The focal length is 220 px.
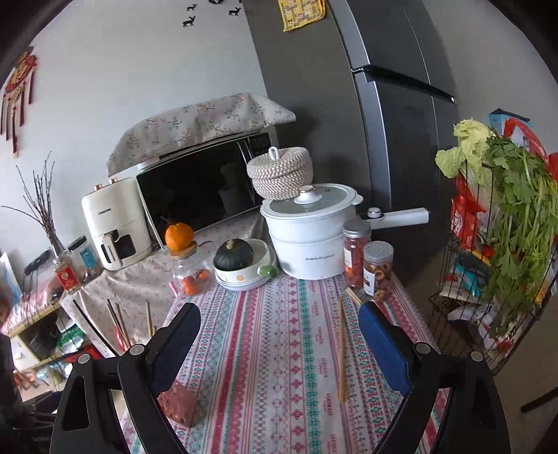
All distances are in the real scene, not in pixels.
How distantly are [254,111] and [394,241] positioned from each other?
610 mm

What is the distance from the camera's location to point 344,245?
0.44m

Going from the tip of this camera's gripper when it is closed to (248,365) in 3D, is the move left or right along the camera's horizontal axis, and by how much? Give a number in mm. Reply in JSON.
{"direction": "left", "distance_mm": 60}

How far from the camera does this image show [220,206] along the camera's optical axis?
2.200ft

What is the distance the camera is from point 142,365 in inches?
2.38

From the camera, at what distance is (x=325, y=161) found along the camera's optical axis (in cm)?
73.9

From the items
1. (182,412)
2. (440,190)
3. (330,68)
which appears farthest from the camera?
(440,190)

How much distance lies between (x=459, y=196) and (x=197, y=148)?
683 millimetres

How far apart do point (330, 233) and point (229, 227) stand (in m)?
0.41

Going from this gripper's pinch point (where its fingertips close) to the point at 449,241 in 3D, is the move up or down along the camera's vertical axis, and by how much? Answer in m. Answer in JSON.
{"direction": "up", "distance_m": 0.046}

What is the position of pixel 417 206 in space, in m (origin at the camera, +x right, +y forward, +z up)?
(0.495, 0.653, 0.140)

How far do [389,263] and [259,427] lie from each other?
358 millimetres

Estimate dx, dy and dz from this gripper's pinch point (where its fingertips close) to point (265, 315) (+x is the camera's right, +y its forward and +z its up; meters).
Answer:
(-0.033, 0.323, -0.116)

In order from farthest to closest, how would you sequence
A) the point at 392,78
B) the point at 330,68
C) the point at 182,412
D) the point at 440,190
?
the point at 440,190, the point at 330,68, the point at 392,78, the point at 182,412

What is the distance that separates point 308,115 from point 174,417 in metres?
0.92

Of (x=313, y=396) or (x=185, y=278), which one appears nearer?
(x=313, y=396)

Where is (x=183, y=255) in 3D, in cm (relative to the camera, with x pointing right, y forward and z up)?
(-25.3, 52.4, -2.4)

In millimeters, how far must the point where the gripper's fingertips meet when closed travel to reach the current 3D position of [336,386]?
252

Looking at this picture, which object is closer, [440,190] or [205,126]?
[205,126]

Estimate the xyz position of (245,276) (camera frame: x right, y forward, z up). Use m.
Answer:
(-0.083, 0.502, -0.073)

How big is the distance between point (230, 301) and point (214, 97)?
86.7 cm

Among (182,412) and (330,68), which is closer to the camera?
(182,412)

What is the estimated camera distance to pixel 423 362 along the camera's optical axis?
0.06m

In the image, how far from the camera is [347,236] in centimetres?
40.7

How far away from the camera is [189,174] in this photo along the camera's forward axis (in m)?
0.58

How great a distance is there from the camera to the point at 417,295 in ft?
2.36

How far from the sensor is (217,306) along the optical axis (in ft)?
1.67
